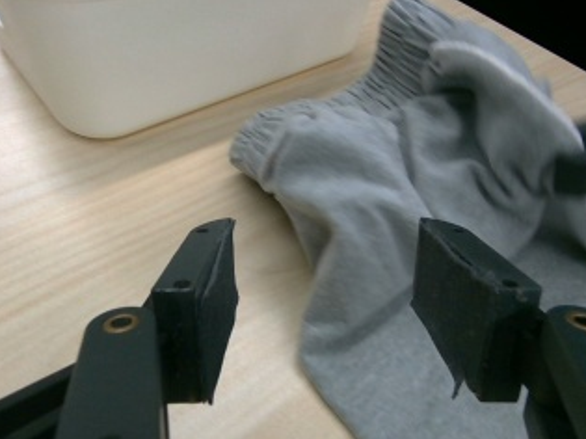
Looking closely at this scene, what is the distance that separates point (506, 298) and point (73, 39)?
221mm

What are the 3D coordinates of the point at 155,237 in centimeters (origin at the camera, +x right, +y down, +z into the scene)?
(-7.4, 1.0, 21.8)

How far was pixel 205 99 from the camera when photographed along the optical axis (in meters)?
0.281

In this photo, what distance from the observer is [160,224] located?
225mm

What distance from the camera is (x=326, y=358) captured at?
18.8 cm

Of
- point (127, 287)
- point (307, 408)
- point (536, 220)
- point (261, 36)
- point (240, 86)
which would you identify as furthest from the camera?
point (240, 86)

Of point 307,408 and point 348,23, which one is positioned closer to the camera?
point 307,408

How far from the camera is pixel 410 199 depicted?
18.2cm

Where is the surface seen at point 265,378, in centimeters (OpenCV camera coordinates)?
(-1.3, 7.1, 18.1)

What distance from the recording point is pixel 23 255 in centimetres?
20.1

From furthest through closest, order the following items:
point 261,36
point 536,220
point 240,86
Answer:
point 240,86, point 261,36, point 536,220

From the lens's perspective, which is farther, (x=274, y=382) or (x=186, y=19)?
(x=186, y=19)

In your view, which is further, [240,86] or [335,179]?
[240,86]

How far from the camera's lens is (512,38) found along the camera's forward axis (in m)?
0.444

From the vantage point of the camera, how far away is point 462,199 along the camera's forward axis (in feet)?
0.643

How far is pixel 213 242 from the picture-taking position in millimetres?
90

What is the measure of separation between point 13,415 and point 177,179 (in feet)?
0.638

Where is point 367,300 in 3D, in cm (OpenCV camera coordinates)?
(3.5, 3.8, 18.8)

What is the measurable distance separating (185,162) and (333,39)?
0.167 m

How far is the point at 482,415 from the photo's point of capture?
18.3 cm

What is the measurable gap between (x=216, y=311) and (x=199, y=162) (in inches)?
7.37

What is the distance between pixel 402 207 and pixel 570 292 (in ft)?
0.410

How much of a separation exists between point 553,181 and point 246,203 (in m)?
0.159
